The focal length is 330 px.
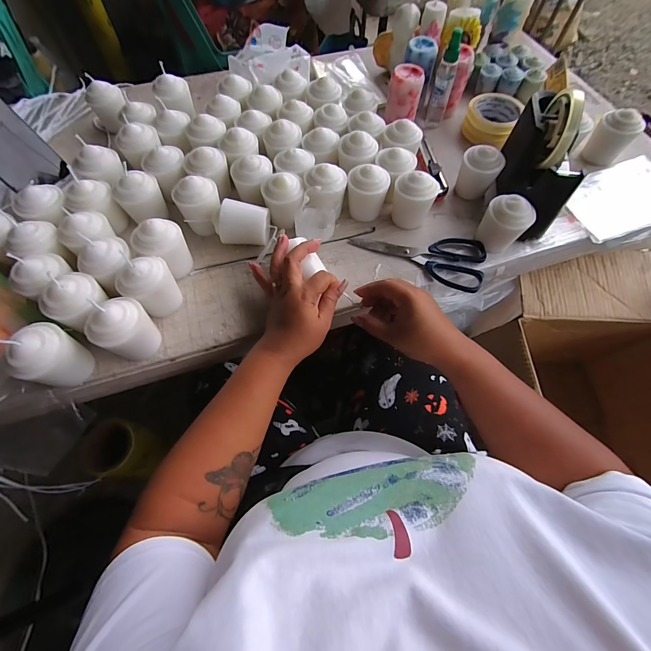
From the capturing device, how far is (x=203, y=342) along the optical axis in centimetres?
40.0

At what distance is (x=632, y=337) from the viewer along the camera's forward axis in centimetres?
59.3

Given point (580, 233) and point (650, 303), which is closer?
point (580, 233)

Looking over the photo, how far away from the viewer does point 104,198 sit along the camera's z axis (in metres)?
0.43

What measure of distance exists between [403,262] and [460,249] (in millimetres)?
87

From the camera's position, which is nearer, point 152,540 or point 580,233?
point 152,540

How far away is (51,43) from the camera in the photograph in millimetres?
1588

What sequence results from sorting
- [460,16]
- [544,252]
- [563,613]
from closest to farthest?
[563,613] → [544,252] → [460,16]

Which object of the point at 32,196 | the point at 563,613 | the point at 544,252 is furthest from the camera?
the point at 544,252

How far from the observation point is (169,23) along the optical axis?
1139mm

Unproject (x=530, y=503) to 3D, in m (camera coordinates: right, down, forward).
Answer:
(0.139, 0.120, 0.222)

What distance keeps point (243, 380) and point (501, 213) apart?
367mm

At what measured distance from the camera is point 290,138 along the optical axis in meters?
0.48

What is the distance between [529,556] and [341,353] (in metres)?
0.42

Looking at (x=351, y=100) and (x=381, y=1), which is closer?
(x=351, y=100)

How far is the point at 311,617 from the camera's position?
0.17 m

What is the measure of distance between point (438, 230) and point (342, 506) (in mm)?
393

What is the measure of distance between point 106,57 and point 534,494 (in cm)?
228.2

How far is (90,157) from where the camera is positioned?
1.436 ft

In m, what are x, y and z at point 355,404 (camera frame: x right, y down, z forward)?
(0.048, 0.124, 0.515)

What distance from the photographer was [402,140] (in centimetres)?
48.0

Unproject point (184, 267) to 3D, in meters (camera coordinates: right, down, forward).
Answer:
(-0.183, -0.075, 0.428)

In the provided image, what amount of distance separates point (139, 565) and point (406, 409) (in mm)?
347
